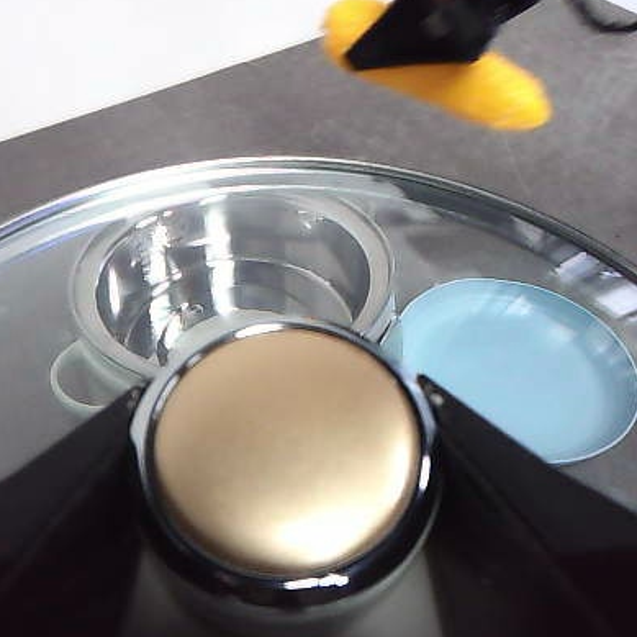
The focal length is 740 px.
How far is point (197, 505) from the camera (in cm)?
8.9
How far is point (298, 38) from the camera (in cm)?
106.4
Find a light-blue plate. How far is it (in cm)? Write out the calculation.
Position in the image: (518, 365)
Opposite edges: (422, 293), (631, 426)
Size in the image = √((631 - 422)² + (426 - 293)²) = 248 px
True size ≈ 19.8 cm
Depth = focal length · true size / size in the image = 740 · 19.8 / 248 = 59.1 cm
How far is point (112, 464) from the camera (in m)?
0.100
